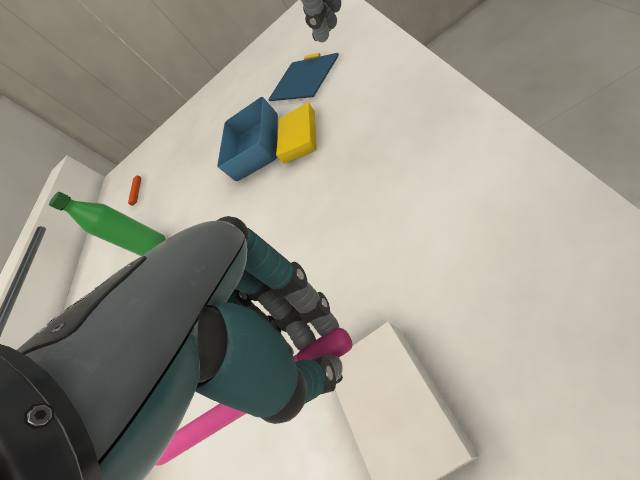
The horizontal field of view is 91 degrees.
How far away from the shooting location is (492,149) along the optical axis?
39.6cm

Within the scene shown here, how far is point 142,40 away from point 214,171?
1.305 meters

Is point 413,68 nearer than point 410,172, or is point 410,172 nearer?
point 410,172

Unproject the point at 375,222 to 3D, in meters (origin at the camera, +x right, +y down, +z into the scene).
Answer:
(0.078, -0.025, 0.442)

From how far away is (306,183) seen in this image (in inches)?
22.24

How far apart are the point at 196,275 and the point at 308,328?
0.109 metres

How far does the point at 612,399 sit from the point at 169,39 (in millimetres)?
2029

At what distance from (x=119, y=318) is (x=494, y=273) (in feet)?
1.124

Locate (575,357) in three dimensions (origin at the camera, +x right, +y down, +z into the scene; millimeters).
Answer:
(215, 99, 265)

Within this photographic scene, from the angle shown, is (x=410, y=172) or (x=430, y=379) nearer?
(x=430, y=379)

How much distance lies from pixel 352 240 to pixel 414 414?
0.764 ft

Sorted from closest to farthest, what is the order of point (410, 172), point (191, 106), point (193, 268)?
point (193, 268)
point (410, 172)
point (191, 106)

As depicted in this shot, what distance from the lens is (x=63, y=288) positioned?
3.050 feet

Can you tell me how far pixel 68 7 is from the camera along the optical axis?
4.661 feet

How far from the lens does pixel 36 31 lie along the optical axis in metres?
1.454

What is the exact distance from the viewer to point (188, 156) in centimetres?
91.5

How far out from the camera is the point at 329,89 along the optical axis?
2.187 ft

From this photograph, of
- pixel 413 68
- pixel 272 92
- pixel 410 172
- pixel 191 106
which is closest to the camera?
pixel 410 172

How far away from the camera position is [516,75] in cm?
147.7

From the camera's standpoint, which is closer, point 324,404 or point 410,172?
point 324,404

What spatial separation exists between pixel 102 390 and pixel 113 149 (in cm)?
231.6

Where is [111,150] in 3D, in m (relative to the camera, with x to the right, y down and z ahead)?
(-1.284, -0.551, 1.940)

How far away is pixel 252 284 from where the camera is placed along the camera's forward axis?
0.174 meters
